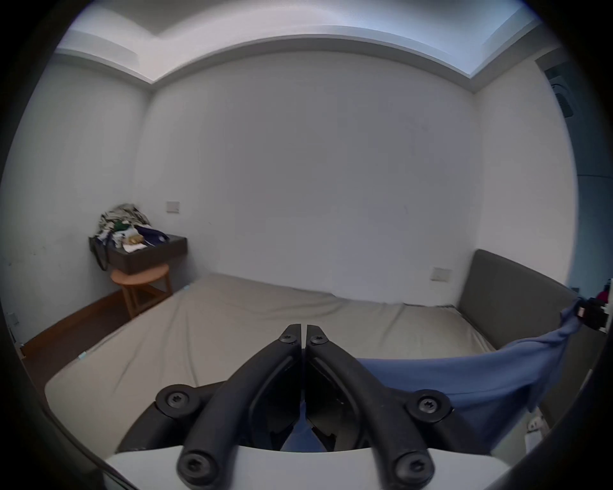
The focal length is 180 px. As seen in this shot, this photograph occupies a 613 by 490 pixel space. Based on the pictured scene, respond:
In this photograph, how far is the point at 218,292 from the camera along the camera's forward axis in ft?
3.46

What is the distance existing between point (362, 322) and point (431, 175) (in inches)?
41.13

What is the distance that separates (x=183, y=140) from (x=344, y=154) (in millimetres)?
1369

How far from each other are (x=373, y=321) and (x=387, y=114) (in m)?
1.33

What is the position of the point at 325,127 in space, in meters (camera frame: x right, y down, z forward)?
(0.119, -0.774, 1.015)

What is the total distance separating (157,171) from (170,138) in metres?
0.34

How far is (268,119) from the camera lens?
1.05 metres

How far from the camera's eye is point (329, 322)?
0.92 metres

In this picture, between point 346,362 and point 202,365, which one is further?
point 202,365

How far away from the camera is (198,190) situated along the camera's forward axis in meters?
1.24

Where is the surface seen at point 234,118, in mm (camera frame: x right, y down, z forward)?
(-544, -963, 1076)

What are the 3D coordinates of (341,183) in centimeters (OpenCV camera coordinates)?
(21.4, -39.3, 107.9)

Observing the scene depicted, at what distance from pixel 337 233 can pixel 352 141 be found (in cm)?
60.8

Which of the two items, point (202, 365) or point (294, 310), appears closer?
point (202, 365)

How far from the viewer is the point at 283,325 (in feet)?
2.81

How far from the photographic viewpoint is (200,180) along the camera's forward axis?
47.87 inches

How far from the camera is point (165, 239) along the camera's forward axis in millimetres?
1102

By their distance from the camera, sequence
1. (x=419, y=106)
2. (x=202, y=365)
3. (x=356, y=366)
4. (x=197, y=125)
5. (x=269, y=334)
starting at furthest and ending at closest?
(x=197, y=125), (x=419, y=106), (x=269, y=334), (x=202, y=365), (x=356, y=366)

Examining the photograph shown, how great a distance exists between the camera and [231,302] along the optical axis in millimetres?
976

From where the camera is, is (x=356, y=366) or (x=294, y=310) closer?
(x=356, y=366)

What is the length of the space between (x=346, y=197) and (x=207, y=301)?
3.454ft

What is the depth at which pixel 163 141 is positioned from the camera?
119.8 centimetres

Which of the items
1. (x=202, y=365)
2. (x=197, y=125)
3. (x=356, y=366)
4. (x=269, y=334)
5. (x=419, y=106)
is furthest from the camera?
(x=197, y=125)
